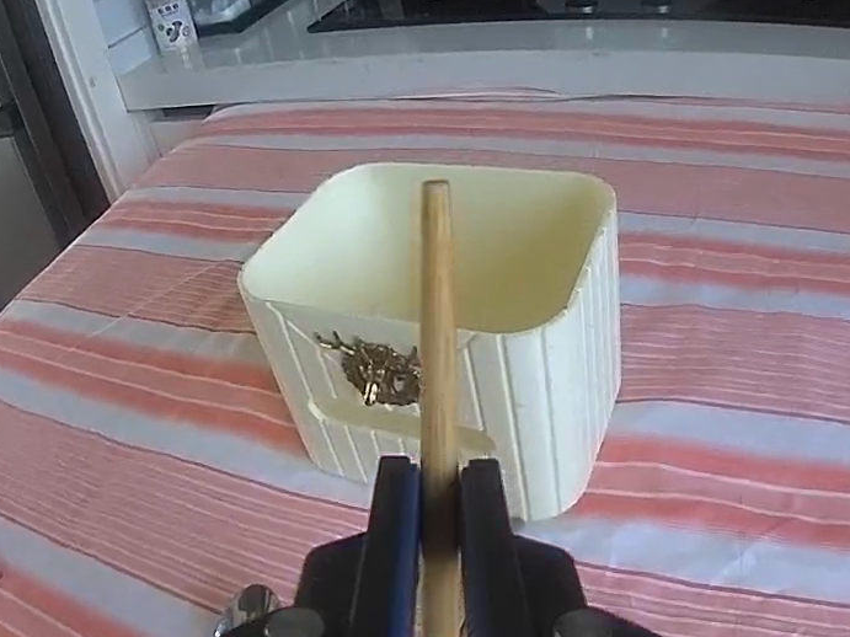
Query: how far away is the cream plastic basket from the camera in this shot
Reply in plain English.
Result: Relative to the camera, the cream plastic basket sits at a depth of 41.5 cm.
